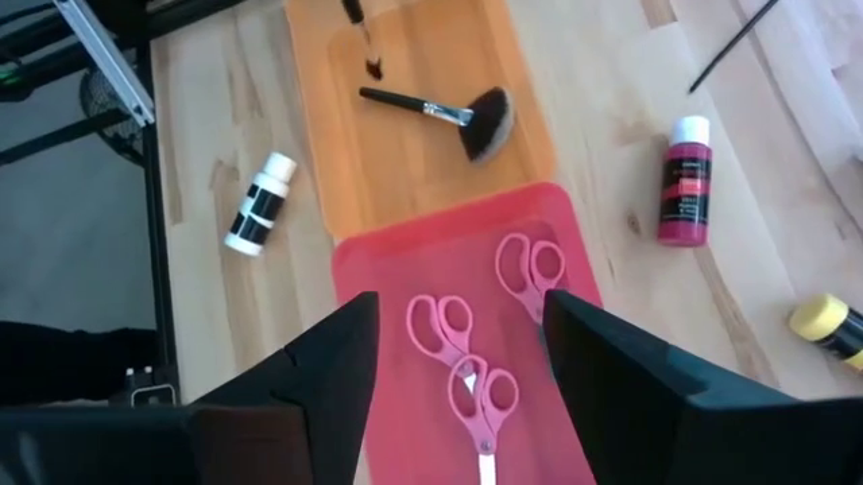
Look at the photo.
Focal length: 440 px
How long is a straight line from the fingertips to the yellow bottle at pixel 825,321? 31.3 centimetres
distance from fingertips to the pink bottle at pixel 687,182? 28.9 centimetres
